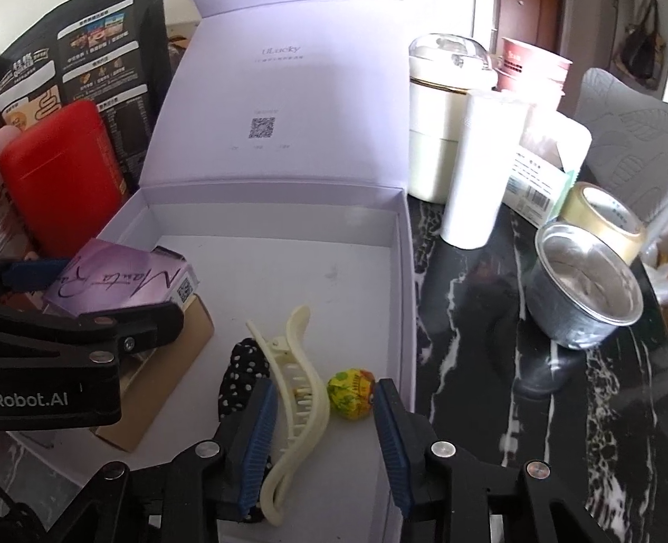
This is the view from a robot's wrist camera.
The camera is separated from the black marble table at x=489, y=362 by 7 inches.
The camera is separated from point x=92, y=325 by 3 inches.
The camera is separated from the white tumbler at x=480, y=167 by 8 inches.
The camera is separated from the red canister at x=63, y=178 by 7 inches.
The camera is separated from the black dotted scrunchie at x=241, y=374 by 6 inches.
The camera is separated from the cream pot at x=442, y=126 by 9 inches.
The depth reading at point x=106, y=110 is 9 inches.
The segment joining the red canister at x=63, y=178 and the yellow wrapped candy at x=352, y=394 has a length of 10 inches.
